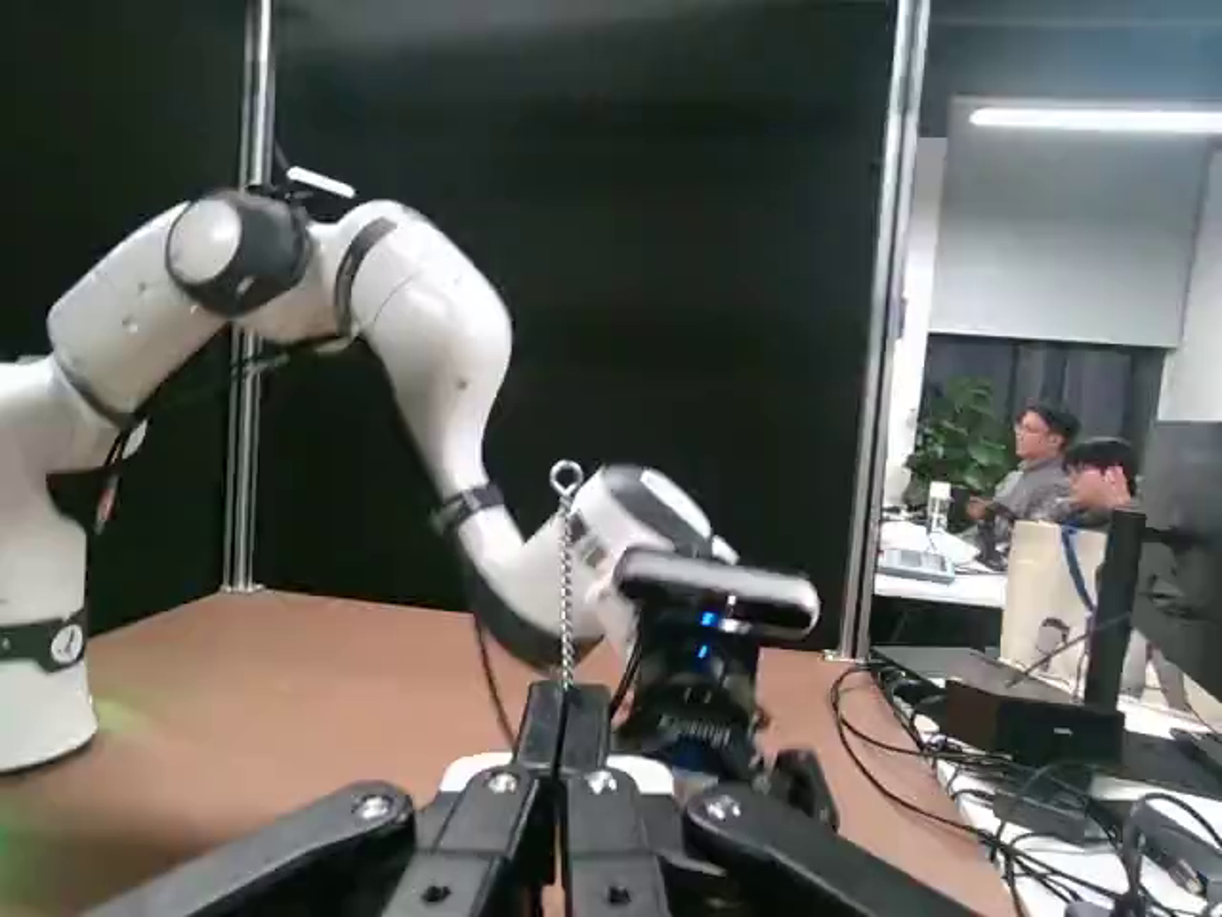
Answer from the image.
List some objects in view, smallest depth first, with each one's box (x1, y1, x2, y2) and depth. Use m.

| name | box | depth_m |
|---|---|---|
| black box | [939, 676, 1125, 766] | 0.892 |
| black computer monitor | [1132, 422, 1222, 699] | 0.947 |

